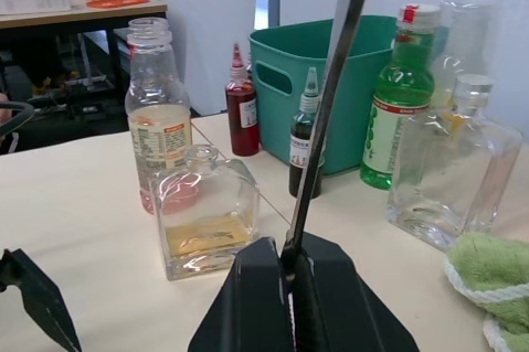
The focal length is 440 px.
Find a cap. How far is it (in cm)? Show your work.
Location: (419, 18)
Edges: (398, 18), (438, 18)
Apparent size = 438 - 398 = 40 px
Physical size ~ 3.8 cm
Depth = focal length * physical size / apparent size = 440 * 3.8 / 40 = 41.8 cm
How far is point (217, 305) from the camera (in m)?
0.074
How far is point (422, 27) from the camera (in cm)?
42.2
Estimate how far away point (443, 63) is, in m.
0.456
